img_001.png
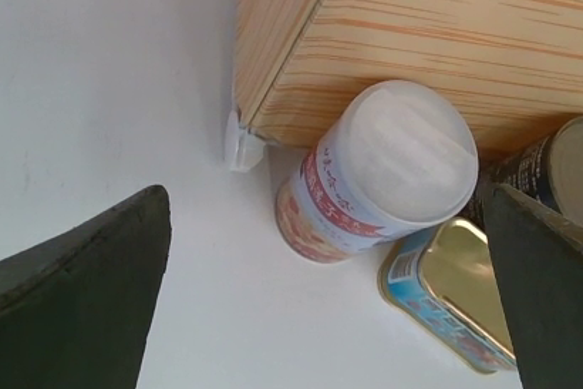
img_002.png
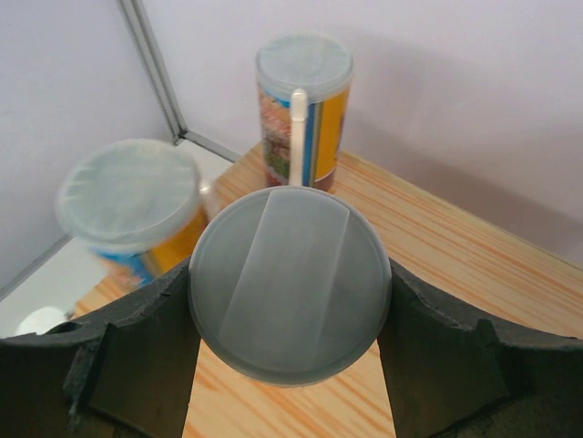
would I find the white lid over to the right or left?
left
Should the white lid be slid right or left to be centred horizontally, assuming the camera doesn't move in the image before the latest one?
left
